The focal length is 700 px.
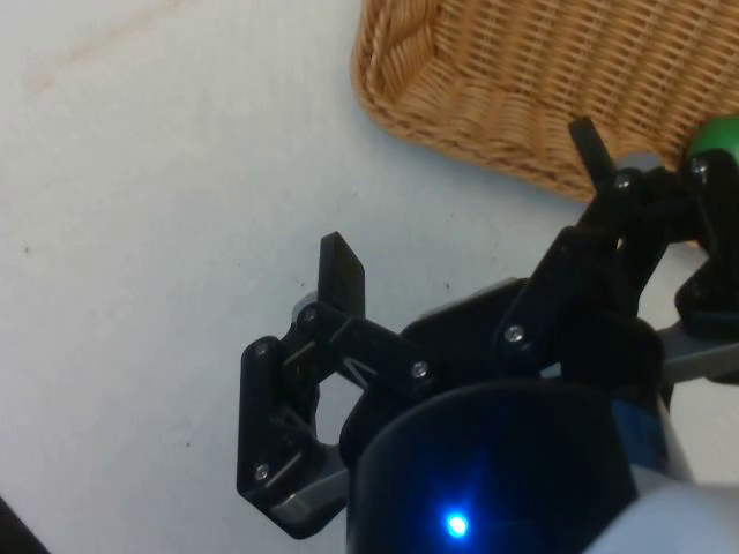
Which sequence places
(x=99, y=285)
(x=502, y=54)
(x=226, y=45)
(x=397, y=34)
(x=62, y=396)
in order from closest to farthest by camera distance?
(x=397, y=34) → (x=502, y=54) → (x=226, y=45) → (x=99, y=285) → (x=62, y=396)

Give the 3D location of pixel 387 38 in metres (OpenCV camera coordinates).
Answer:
(0.008, -0.123, 0.347)

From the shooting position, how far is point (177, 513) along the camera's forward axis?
57.0 cm

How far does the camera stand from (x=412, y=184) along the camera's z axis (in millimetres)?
434

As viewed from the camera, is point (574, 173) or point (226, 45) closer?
point (574, 173)

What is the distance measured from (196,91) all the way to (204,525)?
344 millimetres

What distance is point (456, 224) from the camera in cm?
44.1

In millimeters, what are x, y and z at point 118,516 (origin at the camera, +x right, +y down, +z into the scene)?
(-207, 186, 580)

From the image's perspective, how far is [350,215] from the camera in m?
0.45

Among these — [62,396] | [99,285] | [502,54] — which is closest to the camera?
[502,54]

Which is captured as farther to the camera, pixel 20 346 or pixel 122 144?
pixel 20 346

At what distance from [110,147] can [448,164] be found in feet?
0.70

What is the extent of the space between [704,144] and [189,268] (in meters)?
0.32

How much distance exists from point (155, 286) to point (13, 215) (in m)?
0.10

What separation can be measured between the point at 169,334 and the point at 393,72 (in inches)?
9.94

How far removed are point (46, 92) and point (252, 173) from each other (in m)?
0.14

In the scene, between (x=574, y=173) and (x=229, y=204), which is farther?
(x=229, y=204)

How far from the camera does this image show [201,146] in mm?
442

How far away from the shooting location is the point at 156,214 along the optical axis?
1.524 feet

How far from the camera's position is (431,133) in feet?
1.19

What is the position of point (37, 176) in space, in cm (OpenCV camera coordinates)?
(-21.9, -7.5, 46.5)

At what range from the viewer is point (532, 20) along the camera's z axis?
37.4cm

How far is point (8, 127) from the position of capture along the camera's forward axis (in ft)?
1.49
